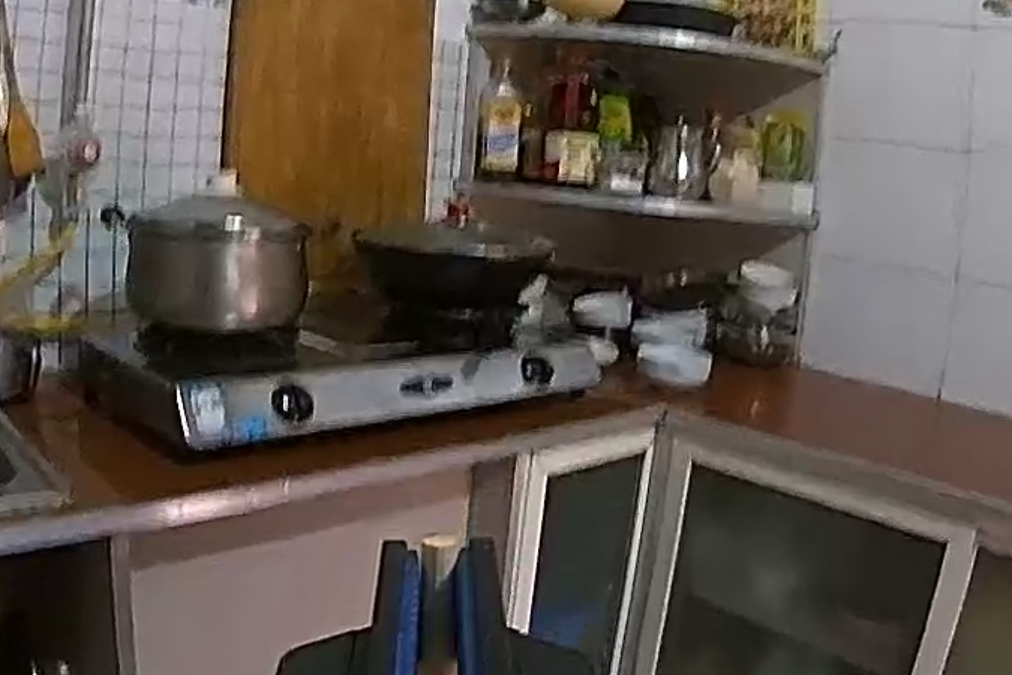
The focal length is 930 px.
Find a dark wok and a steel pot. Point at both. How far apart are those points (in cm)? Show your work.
Dark wok: at (447, 270), depth ≈ 137.4 cm
Steel pot: at (213, 263), depth ≈ 113.2 cm
Offset in the image plane ≈ 29.4 cm
Depth offset = 137.4 − 113.2 = 24.2 cm
Straight-line distance = √(offset in the image plane² + depth offset²) = √(29.4² + 24.2²) = 38.1 cm
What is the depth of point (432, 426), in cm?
123.7
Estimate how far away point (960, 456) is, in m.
1.264
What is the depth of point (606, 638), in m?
1.530
